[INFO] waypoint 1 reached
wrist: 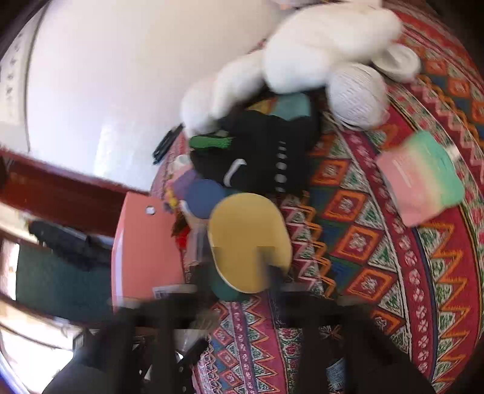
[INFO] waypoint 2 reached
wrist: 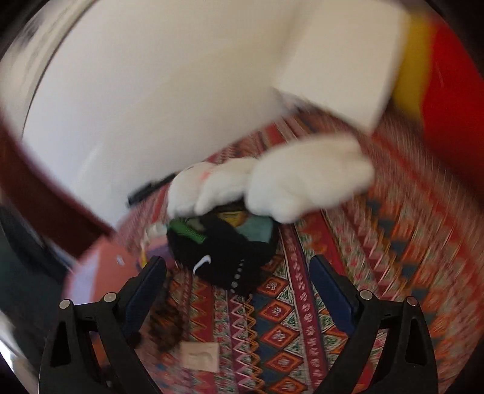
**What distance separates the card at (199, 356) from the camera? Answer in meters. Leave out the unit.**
0.283

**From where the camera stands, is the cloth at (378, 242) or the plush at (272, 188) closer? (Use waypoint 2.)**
cloth

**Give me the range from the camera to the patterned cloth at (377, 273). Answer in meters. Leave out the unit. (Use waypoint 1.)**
0.149

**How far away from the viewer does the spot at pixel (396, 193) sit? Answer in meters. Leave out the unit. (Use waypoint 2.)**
0.270

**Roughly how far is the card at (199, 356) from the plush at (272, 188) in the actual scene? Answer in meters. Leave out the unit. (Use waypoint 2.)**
0.284

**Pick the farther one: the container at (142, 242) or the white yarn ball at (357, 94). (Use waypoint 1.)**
container

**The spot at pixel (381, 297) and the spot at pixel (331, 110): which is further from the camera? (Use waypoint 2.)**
spot at pixel (331, 110)

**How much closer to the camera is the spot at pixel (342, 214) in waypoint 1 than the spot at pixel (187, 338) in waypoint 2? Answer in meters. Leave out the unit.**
0.127

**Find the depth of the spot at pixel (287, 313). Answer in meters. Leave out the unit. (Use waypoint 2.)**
0.263

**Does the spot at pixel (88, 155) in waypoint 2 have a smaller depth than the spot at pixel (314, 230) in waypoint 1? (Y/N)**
N

